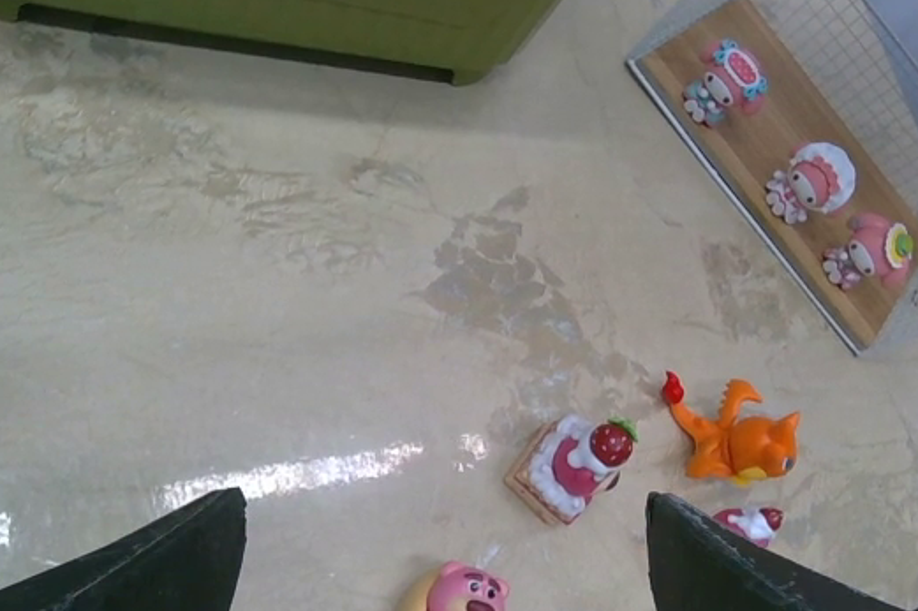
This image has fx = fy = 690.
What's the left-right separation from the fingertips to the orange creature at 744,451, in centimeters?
right: 16.6
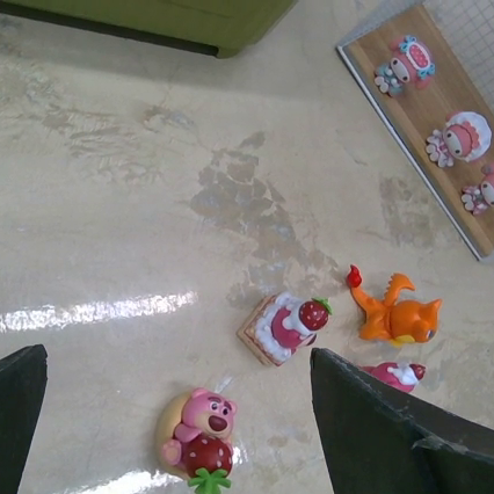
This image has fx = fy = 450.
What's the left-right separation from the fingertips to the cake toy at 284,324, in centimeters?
right: 7.0
